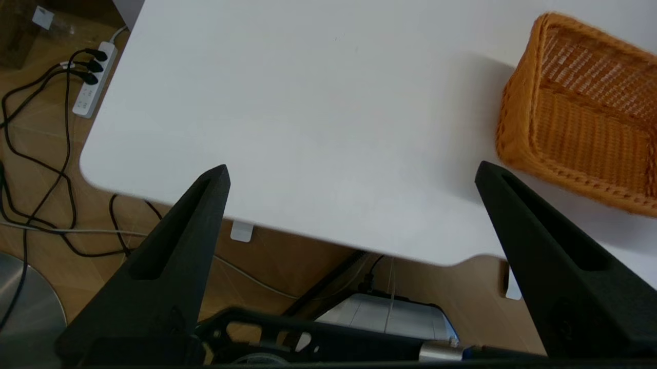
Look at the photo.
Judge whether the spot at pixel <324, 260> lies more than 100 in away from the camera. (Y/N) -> N
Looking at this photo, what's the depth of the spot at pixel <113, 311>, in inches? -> approximately 2.5 in
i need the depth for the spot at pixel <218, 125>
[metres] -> approximately 0.348 m
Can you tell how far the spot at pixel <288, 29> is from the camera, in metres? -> approximately 0.387 m
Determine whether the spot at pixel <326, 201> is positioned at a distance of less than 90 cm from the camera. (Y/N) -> Y
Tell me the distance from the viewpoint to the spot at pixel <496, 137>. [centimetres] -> approximately 41.8 cm
